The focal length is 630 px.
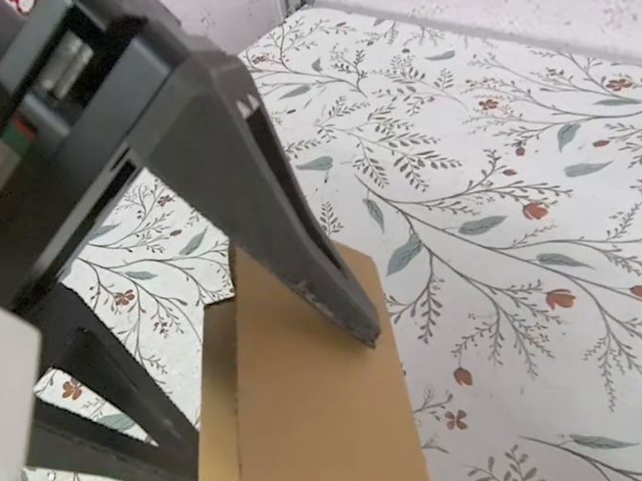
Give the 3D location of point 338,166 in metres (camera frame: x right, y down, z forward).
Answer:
(0.012, -0.053, 0.510)

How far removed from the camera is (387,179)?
48.4 cm

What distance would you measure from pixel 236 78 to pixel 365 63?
1.620 feet

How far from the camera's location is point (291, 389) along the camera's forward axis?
5.62 inches

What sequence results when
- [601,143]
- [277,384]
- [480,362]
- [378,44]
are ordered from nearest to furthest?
[277,384]
[480,362]
[601,143]
[378,44]

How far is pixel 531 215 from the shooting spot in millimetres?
427

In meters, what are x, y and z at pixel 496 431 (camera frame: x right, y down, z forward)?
(0.088, 0.091, 0.321)

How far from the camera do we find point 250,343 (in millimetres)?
149

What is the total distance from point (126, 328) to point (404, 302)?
192 mm

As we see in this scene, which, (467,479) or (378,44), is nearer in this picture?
(467,479)

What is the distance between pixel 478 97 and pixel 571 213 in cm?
15.0

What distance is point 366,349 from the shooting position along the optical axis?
0.165m

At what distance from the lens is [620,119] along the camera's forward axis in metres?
0.480

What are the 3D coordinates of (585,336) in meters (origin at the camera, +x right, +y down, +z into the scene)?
(0.142, 0.050, 0.352)

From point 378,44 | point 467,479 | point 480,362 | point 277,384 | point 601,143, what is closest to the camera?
point 277,384

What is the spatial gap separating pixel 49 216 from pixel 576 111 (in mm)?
449

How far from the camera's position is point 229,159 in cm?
13.2

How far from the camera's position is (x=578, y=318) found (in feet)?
1.186

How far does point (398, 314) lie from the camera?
389mm

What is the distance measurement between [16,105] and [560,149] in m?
0.416

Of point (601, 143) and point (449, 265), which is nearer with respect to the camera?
point (449, 265)

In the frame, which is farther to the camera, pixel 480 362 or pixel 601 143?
pixel 601 143

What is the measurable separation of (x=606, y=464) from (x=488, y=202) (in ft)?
0.628
